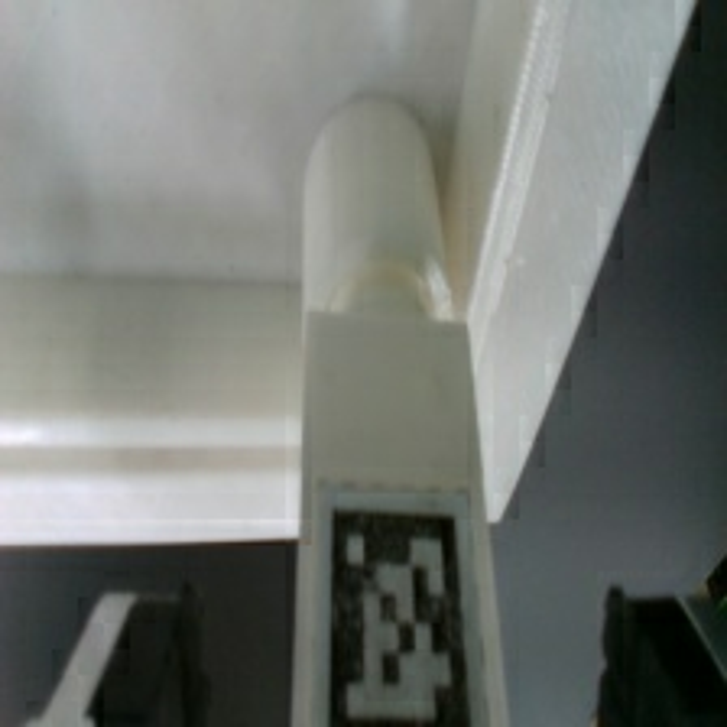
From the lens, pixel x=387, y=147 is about 10.9 cm away.
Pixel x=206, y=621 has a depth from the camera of 23.6 cm.
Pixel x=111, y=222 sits 12.4 cm from the camera.
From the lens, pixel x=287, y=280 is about 13.6 cm away.
